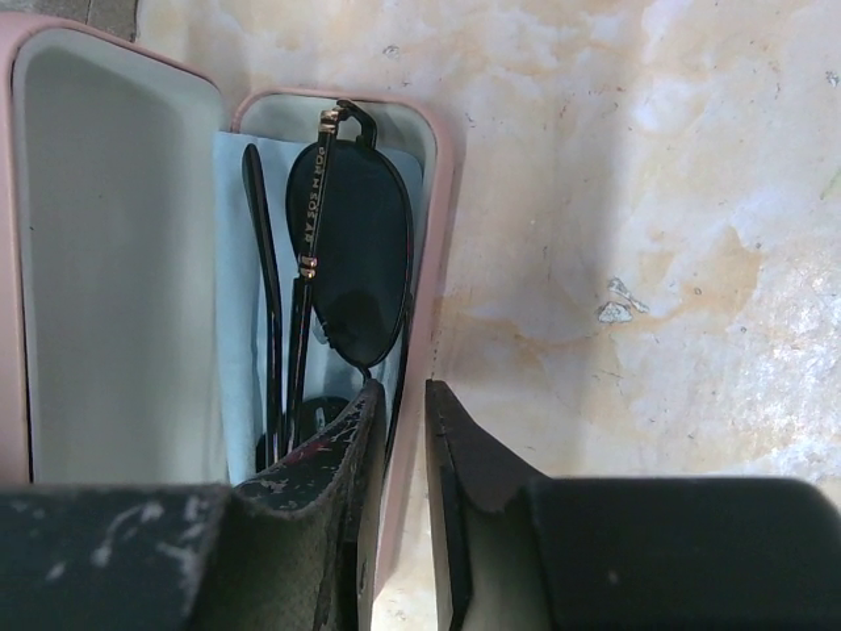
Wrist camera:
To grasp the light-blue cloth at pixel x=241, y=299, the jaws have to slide left.
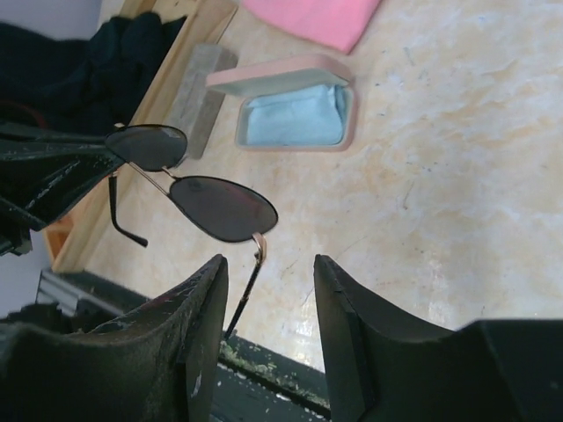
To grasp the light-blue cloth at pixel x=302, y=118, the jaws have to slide right.
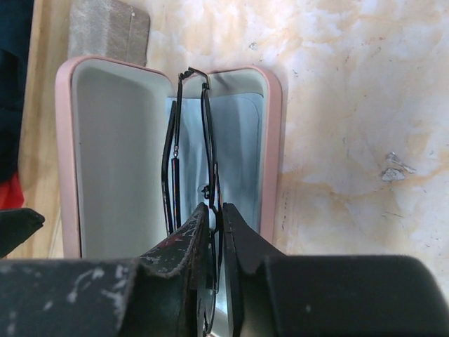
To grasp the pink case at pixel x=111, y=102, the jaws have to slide left.
